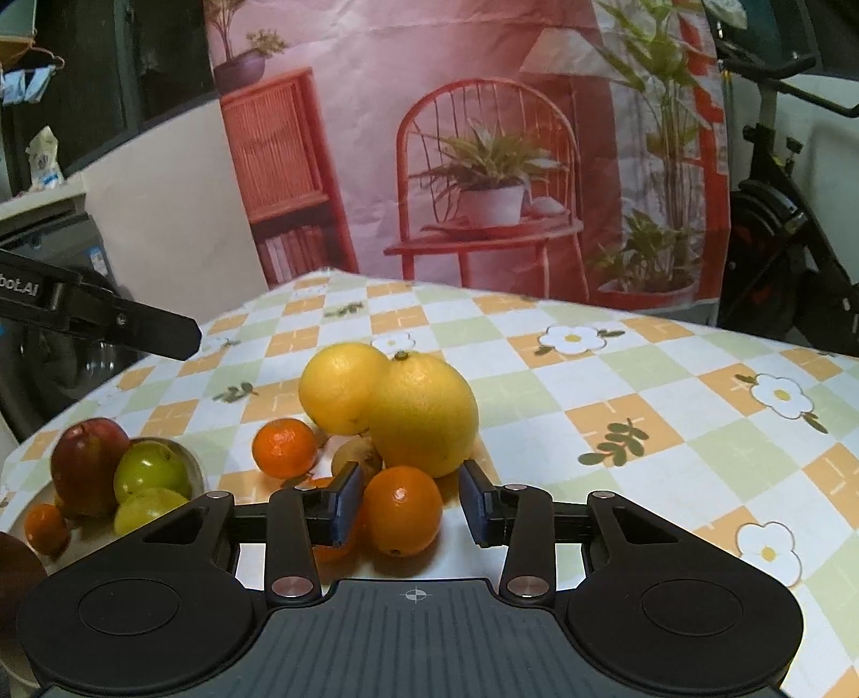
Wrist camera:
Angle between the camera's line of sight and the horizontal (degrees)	27 degrees
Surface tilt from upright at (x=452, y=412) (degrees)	29 degrees
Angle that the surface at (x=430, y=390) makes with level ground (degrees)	40 degrees
